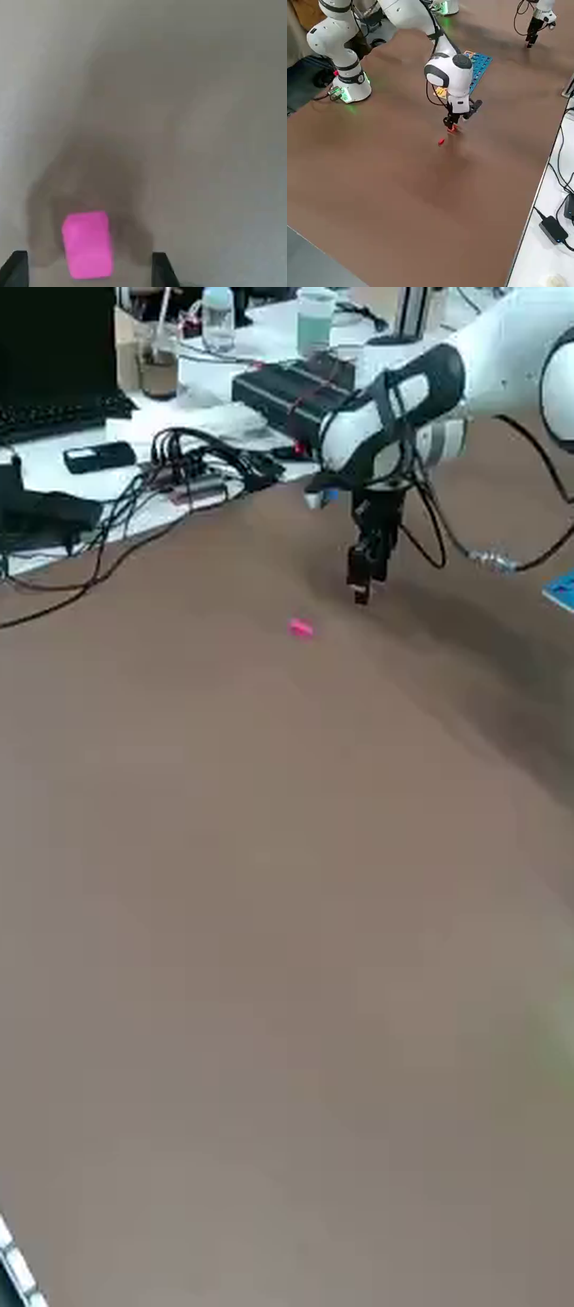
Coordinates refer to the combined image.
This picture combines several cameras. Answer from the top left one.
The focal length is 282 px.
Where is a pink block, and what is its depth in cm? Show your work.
Location: (87, 245)
Endpoints: (83, 212), (92, 278)
Apparent span = √((92 - 83)² + (278 - 212)²) = 67 px
Physical span ≈ 3.5 cm
Depth = focal length · physical span / apparent span = 282 · 3.5 / 67 = 14.7 cm
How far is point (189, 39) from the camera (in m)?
0.127
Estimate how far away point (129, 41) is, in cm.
12.9
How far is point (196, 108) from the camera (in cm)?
13.4
